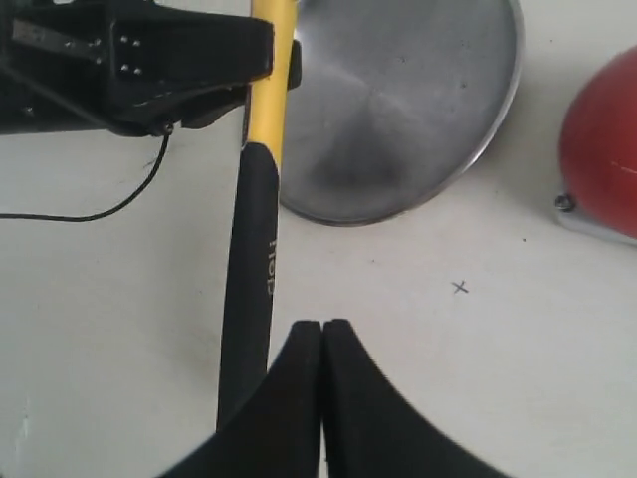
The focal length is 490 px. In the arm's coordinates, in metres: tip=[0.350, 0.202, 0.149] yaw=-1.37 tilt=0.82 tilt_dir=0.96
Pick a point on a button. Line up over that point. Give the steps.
Button: pixel (602, 149)
Going straight down, the gripper lands at: (505, 340)
Gap right in the image: about 0.054 m
Gap up in the image: about 0.077 m
Image right, in the arm's axes = (cos(yaw), sin(yaw)) = (cos(-1.37), sin(-1.37)) = (0.199, -0.980)
Image up, in the arm's axes = (-sin(yaw), cos(yaw)) = (0.980, 0.199)
Move = gap right * image right + gap up * image up = 0.054 * (0.199, -0.980) + 0.077 * (0.980, 0.199) = (0.086, -0.038) m
Goal = tip + move = (0.350, 0.202) + (0.086, -0.038) = (0.436, 0.164) m
Length of the move = sqrt(0.086^2 + (-0.038)^2) = 0.094 m
Lined up to begin with (within 0.02 m)? 0.094 >= 0.02, so no
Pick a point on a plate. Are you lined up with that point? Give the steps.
Plate: pixel (418, 90)
Going straight down, the gripper lands at: (505, 340)
Gap right in the image: about -0.047 m
Gap up in the image: about 0.155 m
Image right, in the arm's axes = (cos(yaw), sin(yaw)) = (cos(-1.37), sin(-1.37)) = (0.199, -0.980)
Image up, in the arm's axes = (-sin(yaw), cos(yaw)) = (0.980, 0.199)
Move = gap right * image right + gap up * image up = -0.047 * (0.199, -0.980) + 0.155 * (0.980, 0.199) = (0.143, 0.077) m
Goal = tip + move = (0.350, 0.202) + (0.143, 0.077) = (0.493, 0.279) m
Length of the move = sqrt(0.143^2 + 0.077^2) = 0.162 m
Lined up (within 0.02 m)? 0.162 >= 0.02, so no
